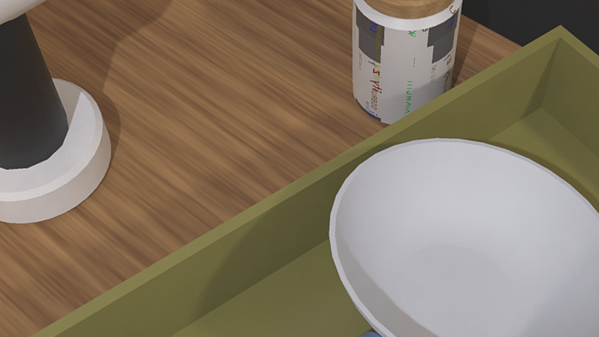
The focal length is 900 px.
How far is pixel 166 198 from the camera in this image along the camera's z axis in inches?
24.49

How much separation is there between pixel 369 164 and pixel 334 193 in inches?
2.22

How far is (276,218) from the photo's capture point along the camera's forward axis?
1.755 ft

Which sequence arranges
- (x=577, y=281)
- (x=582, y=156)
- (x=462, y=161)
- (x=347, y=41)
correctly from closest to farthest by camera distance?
(x=577, y=281) < (x=462, y=161) < (x=582, y=156) < (x=347, y=41)

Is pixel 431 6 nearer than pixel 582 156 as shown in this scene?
Yes

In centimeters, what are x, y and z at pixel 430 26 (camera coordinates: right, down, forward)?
(8.2, -8.9, 56.4)

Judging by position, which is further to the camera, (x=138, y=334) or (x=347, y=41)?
(x=347, y=41)

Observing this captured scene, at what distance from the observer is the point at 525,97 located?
0.623m

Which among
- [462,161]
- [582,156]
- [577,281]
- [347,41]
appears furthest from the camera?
[347,41]

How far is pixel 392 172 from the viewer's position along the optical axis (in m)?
0.520

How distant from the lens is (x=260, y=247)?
0.548 metres

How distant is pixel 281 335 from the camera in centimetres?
55.5

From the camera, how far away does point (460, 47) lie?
69.0 centimetres

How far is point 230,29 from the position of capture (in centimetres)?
71.3

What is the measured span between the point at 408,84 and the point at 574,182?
0.131m

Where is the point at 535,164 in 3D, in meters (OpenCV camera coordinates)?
(0.137, -0.003, 0.525)

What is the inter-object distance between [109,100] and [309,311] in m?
0.232

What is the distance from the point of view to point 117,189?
628 millimetres

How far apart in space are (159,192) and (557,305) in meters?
0.276

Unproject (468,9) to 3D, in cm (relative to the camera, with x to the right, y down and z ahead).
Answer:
(14.5, -13.7, 77.9)

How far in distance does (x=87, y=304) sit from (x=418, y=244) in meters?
0.190

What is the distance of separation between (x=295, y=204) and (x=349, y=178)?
54 mm

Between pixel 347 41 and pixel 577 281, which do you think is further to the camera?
pixel 347 41
